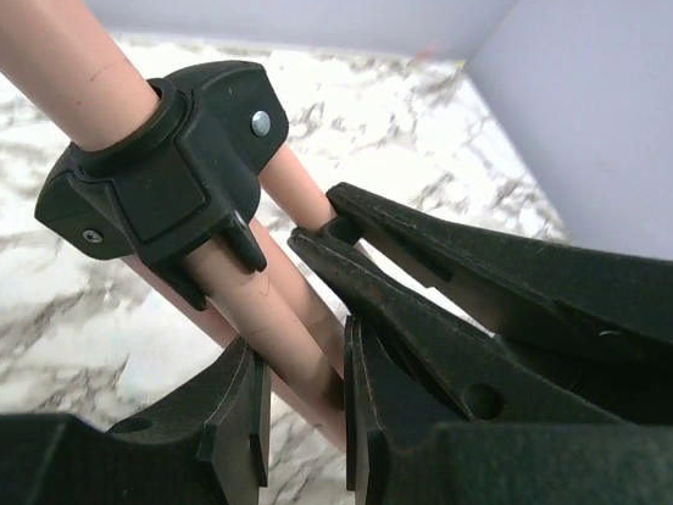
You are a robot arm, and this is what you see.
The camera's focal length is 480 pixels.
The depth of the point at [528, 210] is 64.0 cm.
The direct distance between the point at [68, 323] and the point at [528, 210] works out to 55.6 cm.
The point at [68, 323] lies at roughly 29.7 cm from the camera.
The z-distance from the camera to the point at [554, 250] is 11.4 cm.
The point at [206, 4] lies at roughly 46.6 cm from the camera.
